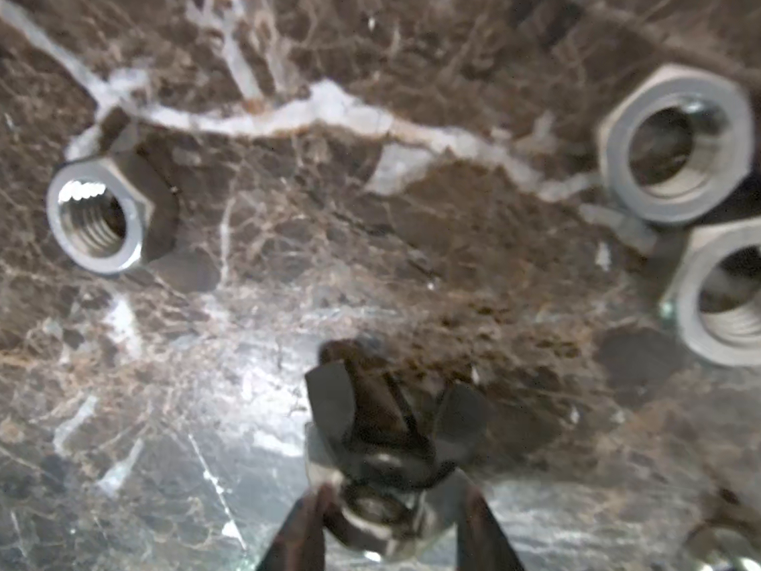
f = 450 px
1. What is the vertical displacement of the wing nut near 387,469 from the gripper axis in the gripper frame?
0.4 inches up
2. The wing nut near 387,469 — depth?
a) 3.7 inches b) 1.1 inches c) 2.0 inches d) 0.6 inches
a
